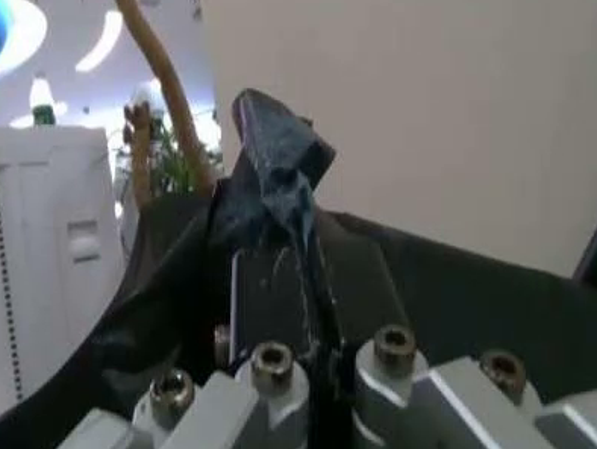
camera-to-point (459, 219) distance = 48.4 cm
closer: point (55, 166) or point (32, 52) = Point (55, 166)
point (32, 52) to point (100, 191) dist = 393.3 cm
